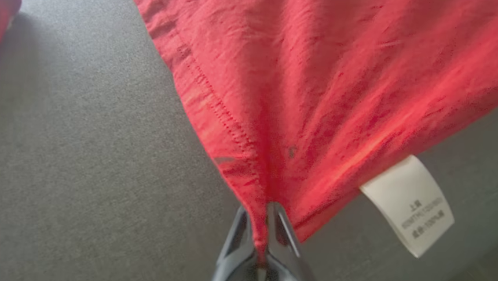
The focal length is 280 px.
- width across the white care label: 31 mm.
